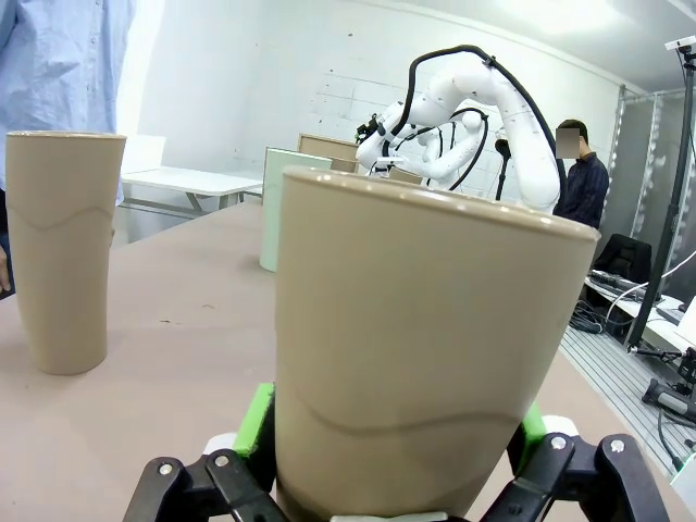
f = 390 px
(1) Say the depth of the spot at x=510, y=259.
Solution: approx. 2.3 inches
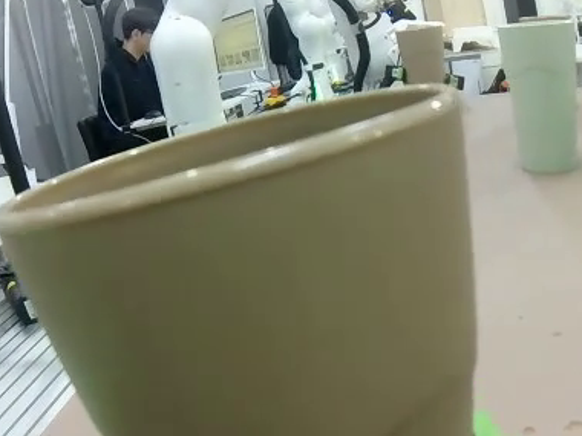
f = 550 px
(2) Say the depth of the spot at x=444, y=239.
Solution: approx. 2.9 inches
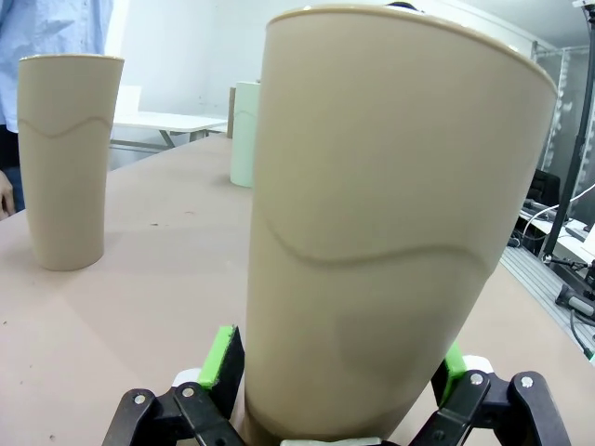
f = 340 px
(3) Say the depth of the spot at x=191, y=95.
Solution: approx. 114.7 inches
